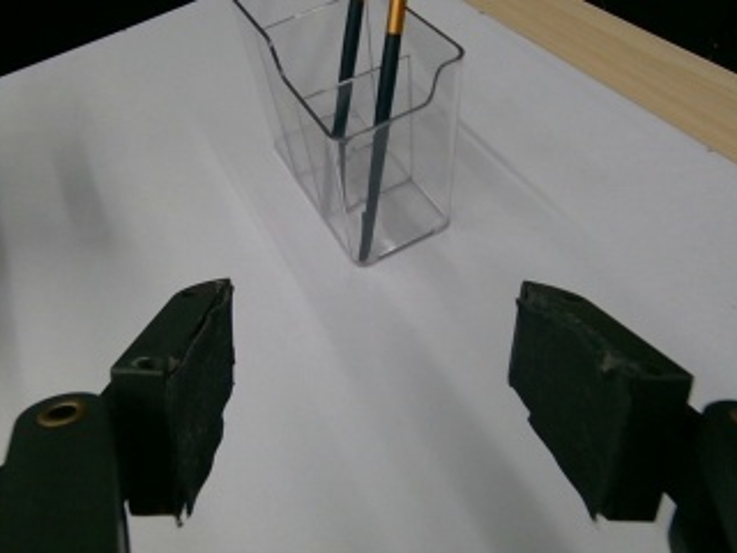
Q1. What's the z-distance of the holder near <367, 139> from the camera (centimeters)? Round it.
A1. Maybe 20 centimeters.

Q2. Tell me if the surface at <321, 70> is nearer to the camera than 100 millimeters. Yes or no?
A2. No.

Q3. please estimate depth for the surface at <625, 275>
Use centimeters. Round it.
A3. The depth is 25 centimeters.

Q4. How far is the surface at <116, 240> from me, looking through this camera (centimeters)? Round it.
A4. I'd estimate 30 centimeters.

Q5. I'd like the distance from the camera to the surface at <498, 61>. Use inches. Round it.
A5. 15 inches or so.

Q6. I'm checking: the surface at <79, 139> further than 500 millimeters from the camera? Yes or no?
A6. No.

